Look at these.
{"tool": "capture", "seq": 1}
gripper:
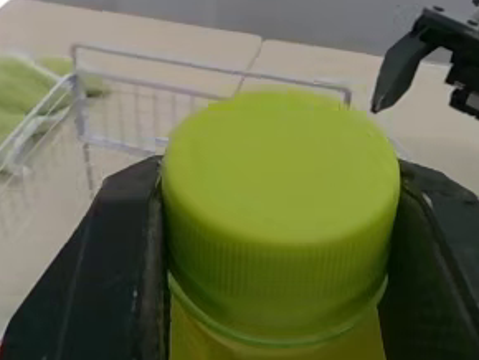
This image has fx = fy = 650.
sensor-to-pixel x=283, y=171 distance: 8 centimeters.
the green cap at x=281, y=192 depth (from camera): 8 centimeters.
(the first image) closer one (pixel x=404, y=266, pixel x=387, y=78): Pixel x=404, y=266.
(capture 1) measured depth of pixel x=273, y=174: 8 centimeters.
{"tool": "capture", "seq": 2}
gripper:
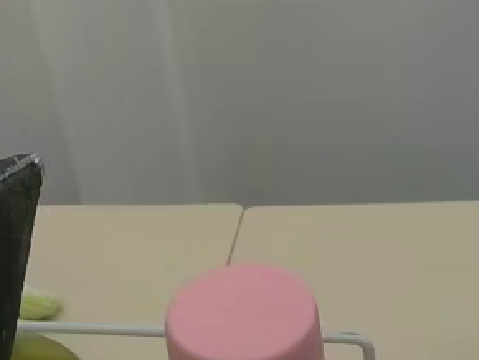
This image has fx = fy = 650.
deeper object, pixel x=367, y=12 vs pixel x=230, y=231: Pixel x=367, y=12.
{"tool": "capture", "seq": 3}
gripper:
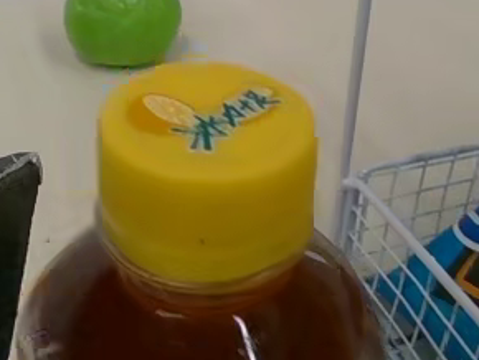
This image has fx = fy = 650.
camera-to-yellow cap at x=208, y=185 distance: 7 centimeters.
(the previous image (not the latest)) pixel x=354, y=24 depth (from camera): 78 centimeters.
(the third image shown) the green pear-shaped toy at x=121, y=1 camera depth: 39 centimeters.
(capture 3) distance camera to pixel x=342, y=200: 24 centimeters.
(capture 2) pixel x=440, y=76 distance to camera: 80 centimeters.
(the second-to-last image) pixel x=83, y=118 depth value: 87 centimeters.
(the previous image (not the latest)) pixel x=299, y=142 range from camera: 86 centimeters.
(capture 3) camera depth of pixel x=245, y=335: 9 centimeters.
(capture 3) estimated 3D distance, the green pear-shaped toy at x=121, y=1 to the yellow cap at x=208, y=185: 34 centimeters.
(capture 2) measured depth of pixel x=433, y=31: 77 centimeters.
